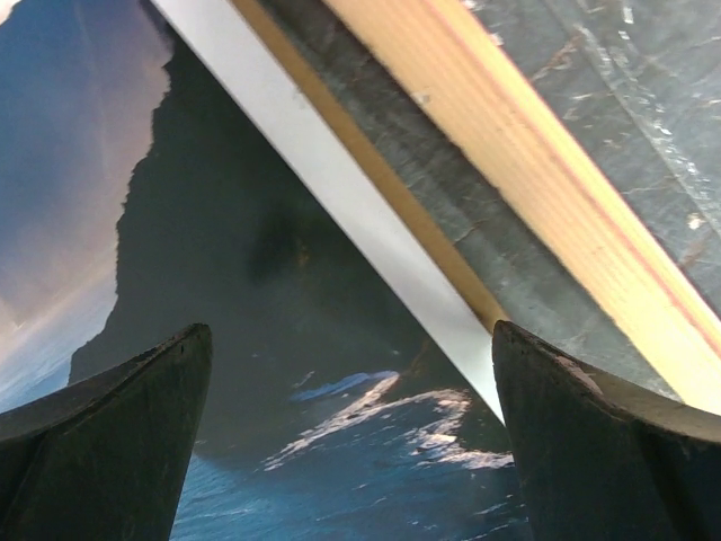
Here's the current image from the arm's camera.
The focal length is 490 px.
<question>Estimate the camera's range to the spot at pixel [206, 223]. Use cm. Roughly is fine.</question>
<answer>16 centimetres.</answer>
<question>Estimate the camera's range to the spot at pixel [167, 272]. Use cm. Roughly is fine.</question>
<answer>17 centimetres.</answer>
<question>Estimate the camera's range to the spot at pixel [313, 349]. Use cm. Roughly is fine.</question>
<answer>18 centimetres.</answer>
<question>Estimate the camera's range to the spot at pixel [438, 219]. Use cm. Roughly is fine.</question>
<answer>15 centimetres.</answer>
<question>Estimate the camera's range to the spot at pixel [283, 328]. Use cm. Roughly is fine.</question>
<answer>17 centimetres.</answer>
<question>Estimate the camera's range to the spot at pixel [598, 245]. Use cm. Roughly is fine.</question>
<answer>14 centimetres.</answer>
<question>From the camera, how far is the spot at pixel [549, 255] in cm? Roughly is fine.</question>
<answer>15 centimetres.</answer>
